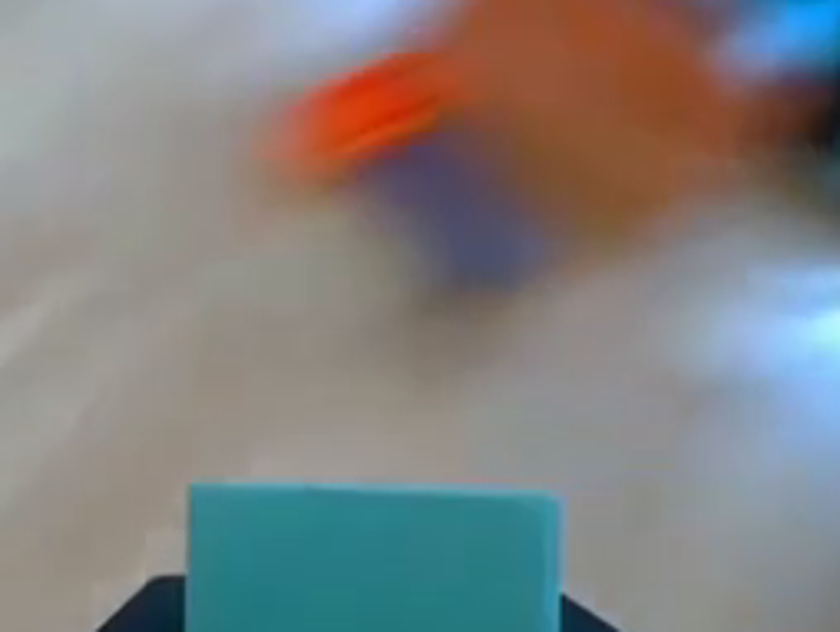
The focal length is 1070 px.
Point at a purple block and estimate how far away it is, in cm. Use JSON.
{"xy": [474, 233], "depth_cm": 46.7}
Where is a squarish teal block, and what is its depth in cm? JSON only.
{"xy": [372, 590], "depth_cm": 8.4}
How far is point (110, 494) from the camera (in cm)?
35.3
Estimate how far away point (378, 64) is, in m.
0.47
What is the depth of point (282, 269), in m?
0.42
